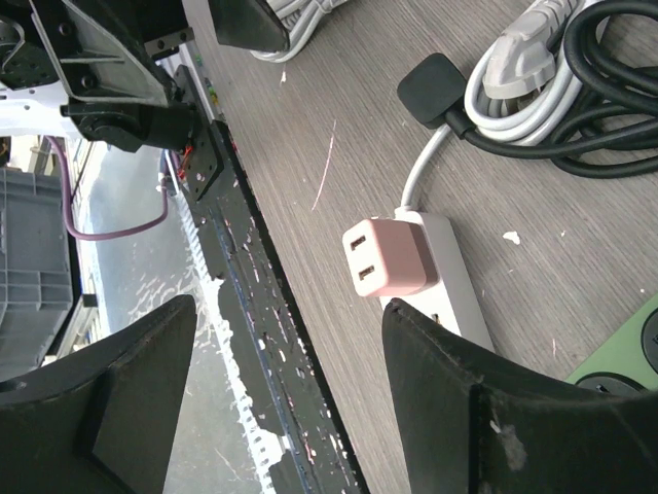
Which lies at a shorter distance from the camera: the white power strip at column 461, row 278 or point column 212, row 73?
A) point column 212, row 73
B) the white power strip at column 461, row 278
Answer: B)
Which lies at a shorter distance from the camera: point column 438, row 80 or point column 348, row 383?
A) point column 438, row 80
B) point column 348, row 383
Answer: A)
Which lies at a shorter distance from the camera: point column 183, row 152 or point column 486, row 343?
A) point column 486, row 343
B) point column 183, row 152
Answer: A)
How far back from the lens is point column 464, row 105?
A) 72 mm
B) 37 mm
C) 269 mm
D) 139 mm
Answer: C)
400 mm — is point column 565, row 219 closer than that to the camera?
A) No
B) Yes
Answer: B)
